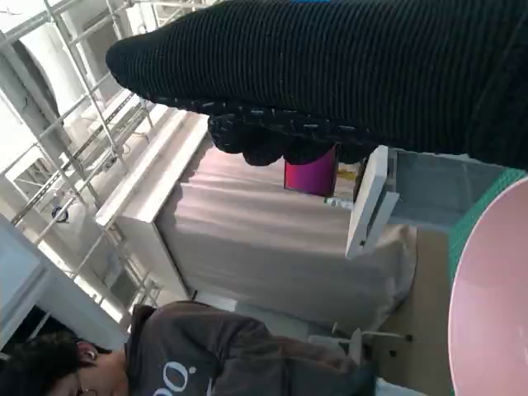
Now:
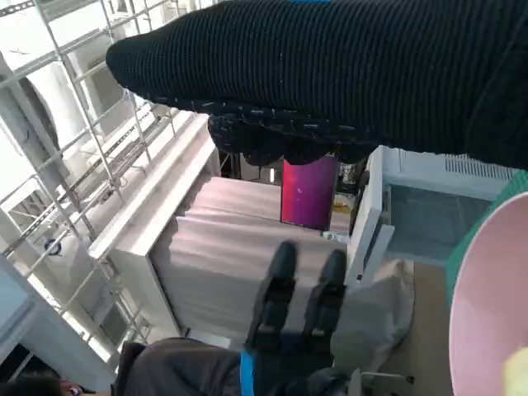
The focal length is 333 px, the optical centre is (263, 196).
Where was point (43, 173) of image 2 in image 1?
[45, 141]
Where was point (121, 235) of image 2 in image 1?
[127, 202]
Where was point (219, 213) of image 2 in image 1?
[224, 179]
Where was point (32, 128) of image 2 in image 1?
[30, 94]
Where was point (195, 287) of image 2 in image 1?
[201, 252]
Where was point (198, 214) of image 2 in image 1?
[203, 180]
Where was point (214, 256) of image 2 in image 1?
[218, 222]
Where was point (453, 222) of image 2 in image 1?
[459, 188]
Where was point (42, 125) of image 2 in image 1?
[40, 91]
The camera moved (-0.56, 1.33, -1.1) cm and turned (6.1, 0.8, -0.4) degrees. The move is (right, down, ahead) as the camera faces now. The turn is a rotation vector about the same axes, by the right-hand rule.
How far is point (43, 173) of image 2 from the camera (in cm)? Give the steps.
In image 1: (45, 141)
Lens distortion: small
With the camera's turn undone = (45, 141) rotated by (-6.1, -0.8, 0.4) degrees = (41, 175)
Shift in x = 41 - 43 = -2 px, too small to triangulate
Depth ~ 240.6 cm
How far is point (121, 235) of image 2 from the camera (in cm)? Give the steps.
In image 1: (127, 202)
Lens distortion: small
With the camera's turn undone = (127, 202) rotated by (-6.1, -0.8, 0.4) degrees = (120, 237)
Shift in y = 237 - 235 = 2 px, too small to triangulate
Depth ~ 337.2 cm
